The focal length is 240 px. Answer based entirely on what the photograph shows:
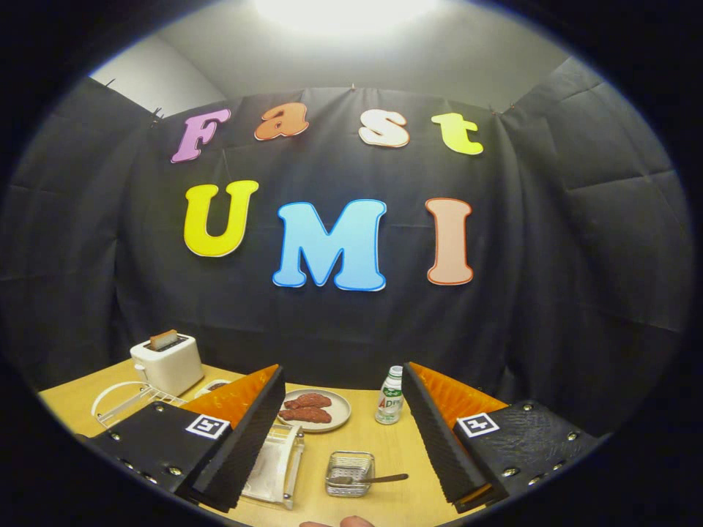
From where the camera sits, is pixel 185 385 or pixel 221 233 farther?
pixel 221 233

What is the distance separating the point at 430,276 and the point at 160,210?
1023 mm

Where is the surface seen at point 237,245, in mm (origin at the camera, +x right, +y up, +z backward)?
(-365, 69, -710)

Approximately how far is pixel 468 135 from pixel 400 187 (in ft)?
1.395

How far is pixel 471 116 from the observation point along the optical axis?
730mm

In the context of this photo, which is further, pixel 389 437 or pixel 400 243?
pixel 400 243

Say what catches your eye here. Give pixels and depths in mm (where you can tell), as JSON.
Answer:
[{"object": "white toaster", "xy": [168, 364], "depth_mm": 423}, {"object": "white bottle", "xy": [389, 397], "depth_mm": 443}, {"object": "pale plate", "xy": [340, 411], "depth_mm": 502}, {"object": "rack", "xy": [290, 468]}, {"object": "basket", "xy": [350, 473]}]

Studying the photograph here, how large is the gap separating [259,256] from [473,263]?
66.3 cm

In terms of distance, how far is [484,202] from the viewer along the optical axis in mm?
690

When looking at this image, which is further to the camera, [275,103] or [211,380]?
[275,103]

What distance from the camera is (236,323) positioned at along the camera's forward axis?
0.688 m

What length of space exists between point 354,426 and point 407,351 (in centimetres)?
30.6

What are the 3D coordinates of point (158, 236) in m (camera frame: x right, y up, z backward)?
(-0.740, 0.129, -0.699)

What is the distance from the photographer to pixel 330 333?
2.227ft

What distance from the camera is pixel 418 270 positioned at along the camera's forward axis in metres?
0.678

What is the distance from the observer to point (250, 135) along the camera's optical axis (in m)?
0.742

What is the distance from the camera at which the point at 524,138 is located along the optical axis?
646mm

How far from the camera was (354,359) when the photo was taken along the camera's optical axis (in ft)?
2.198
